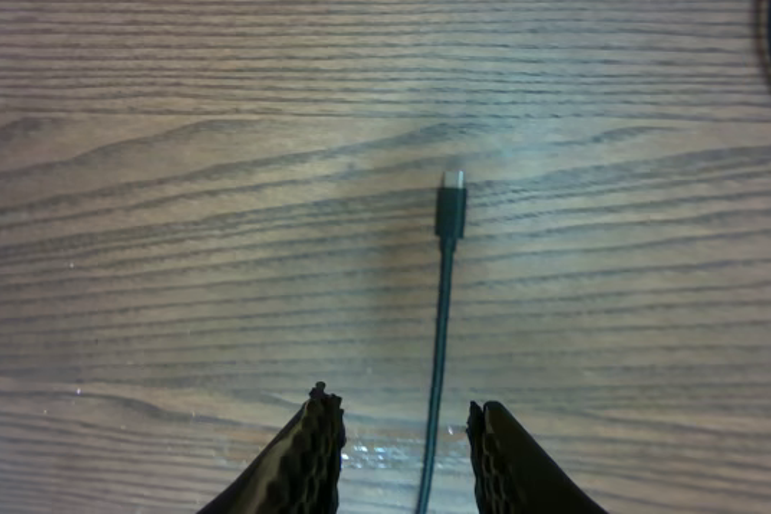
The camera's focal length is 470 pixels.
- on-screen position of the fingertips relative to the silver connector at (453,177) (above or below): below
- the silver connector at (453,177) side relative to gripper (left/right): right
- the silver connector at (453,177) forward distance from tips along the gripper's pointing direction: 0.114 m
